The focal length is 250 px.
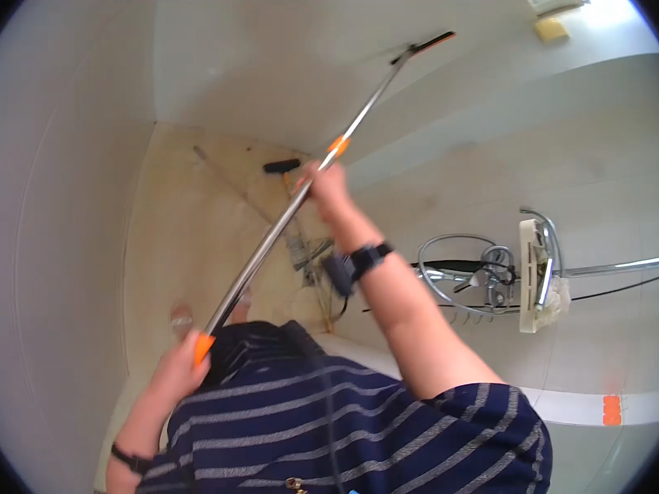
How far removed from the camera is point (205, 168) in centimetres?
117.7

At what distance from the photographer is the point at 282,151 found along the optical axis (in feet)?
4.429

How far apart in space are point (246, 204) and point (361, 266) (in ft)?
3.319

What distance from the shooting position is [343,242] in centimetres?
37.0

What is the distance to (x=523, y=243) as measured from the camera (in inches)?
18.57

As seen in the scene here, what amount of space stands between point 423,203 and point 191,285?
38.37 inches

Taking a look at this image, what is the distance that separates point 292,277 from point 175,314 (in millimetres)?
665

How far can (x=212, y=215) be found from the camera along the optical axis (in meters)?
1.135

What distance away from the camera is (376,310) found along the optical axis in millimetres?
351

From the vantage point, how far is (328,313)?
4.667ft

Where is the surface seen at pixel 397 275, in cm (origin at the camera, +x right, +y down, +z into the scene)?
(9.5, 4.0, 34.4)

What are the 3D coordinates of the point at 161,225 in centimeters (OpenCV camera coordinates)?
(-78.4, -9.6, 98.8)

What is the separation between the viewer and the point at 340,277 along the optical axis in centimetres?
37.5

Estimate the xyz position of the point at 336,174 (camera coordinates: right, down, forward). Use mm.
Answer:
(12, -122, 413)

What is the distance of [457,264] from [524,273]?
23.2 centimetres

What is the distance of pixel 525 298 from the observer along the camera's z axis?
0.456 meters
